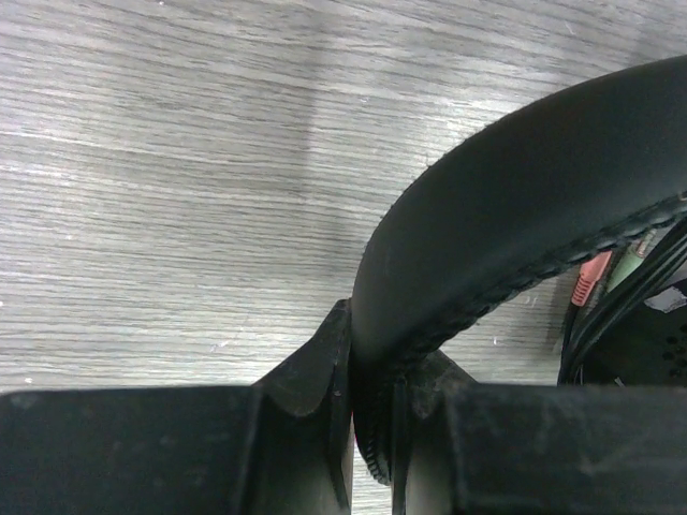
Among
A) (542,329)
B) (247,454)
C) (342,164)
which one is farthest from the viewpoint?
(542,329)

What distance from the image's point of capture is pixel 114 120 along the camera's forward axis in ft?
0.435

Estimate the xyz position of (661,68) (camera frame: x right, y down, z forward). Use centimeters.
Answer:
(5.2, -3.1, 7.2)

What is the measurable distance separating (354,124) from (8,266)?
0.113 m

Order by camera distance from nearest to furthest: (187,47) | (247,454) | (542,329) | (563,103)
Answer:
(247,454) → (563,103) → (187,47) → (542,329)

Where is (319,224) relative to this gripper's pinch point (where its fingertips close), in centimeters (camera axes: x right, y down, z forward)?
(-1.7, -3.0, 0.6)

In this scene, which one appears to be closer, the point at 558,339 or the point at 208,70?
the point at 208,70

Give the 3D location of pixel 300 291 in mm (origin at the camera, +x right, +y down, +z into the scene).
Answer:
(-15, 12, 165)

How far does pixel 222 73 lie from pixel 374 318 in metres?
0.085

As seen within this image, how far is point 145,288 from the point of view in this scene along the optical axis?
15.6 cm

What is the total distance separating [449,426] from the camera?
0.122 ft

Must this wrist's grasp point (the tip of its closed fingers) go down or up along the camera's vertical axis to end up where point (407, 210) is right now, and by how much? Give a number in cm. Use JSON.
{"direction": "up", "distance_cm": 2.8}

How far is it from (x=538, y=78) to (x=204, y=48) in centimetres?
10.1

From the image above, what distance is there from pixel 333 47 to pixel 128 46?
2.13 inches

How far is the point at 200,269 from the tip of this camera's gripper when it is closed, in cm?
5.8

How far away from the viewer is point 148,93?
0.131 metres

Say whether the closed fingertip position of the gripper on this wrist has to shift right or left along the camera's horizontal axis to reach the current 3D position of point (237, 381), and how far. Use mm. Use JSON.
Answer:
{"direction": "left", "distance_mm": 49}

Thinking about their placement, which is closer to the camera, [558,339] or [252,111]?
[252,111]

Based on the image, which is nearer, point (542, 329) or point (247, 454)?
point (247, 454)

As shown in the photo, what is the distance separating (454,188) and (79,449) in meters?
0.068

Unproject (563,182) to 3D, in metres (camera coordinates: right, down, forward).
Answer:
(0.033, -0.011, 0.068)

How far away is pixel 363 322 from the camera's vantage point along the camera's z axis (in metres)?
0.093

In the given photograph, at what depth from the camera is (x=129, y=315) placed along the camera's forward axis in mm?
159

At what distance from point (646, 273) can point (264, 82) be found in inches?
5.68

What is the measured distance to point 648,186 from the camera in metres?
0.061

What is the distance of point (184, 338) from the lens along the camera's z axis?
0.166 meters

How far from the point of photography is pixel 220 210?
148 mm
